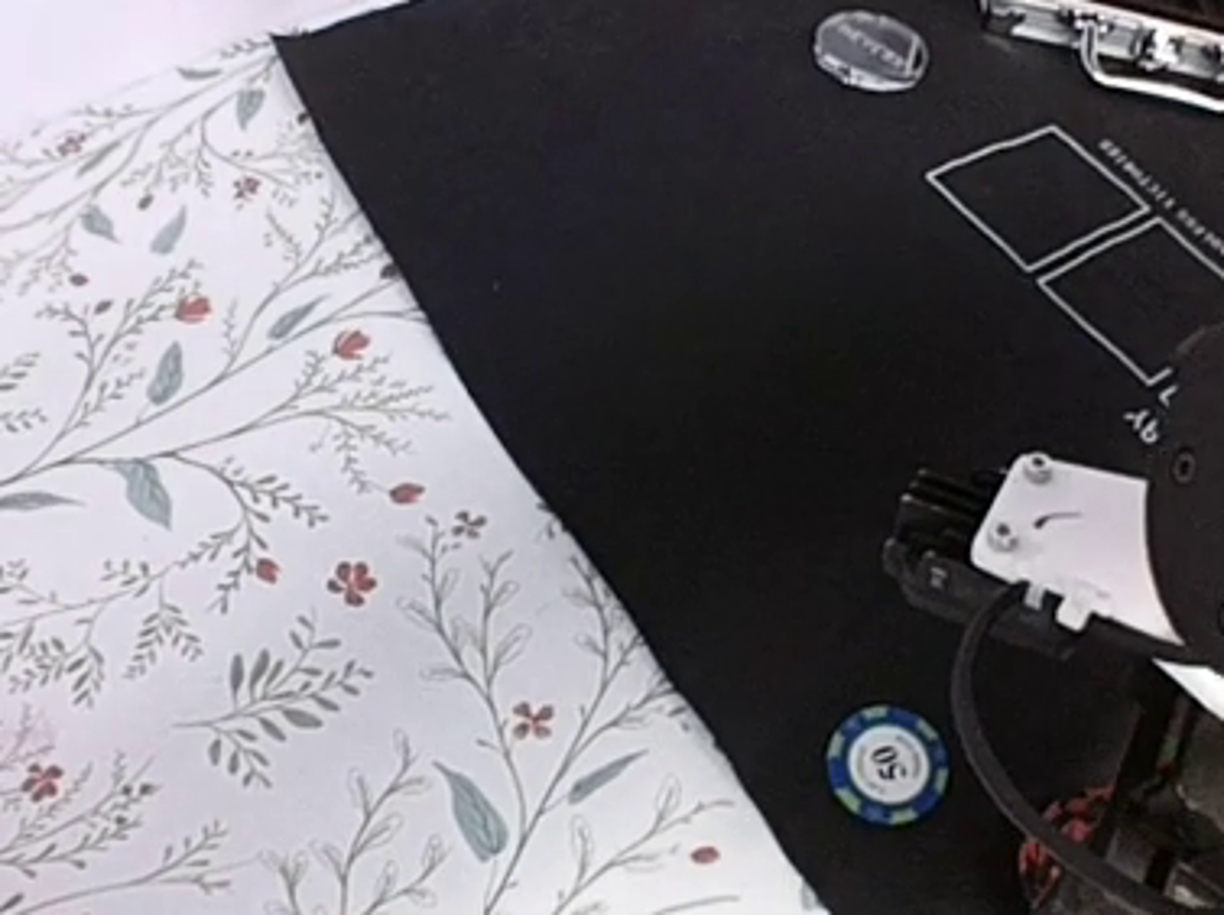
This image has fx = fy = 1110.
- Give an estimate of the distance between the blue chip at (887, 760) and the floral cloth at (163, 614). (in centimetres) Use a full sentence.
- A straight line from the blue chip at (887, 760) to the floral cloth at (163, 614) would be 24.6cm long.
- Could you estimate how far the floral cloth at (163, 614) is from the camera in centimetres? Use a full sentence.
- The floral cloth at (163, 614) has a depth from the camera of 33.6cm.
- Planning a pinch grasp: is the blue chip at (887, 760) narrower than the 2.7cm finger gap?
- no
